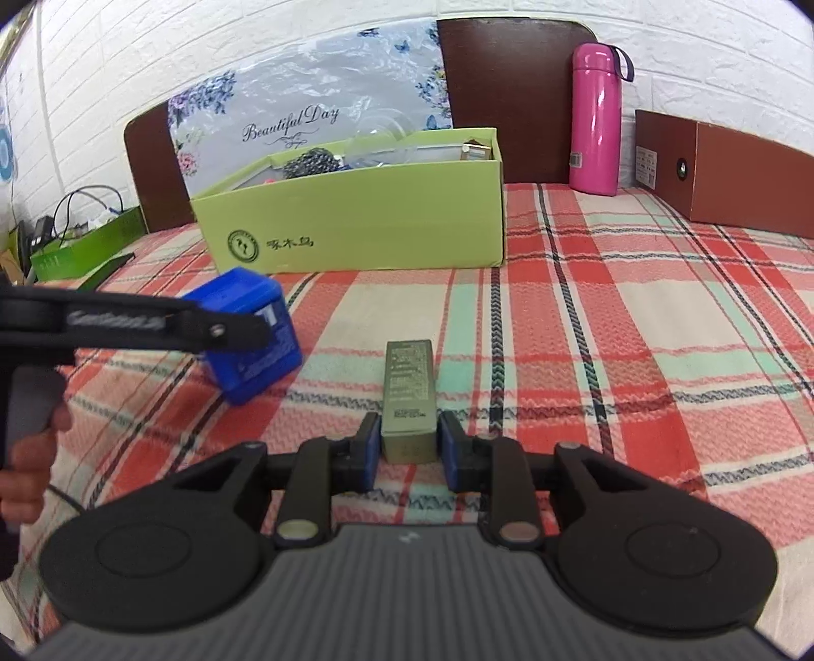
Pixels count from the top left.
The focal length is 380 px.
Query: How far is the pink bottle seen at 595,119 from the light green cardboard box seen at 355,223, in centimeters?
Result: 31.5 cm
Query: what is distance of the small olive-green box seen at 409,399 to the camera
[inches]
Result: 5.6 in
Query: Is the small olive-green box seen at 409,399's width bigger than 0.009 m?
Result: yes
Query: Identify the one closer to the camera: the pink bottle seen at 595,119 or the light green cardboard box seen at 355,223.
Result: the light green cardboard box
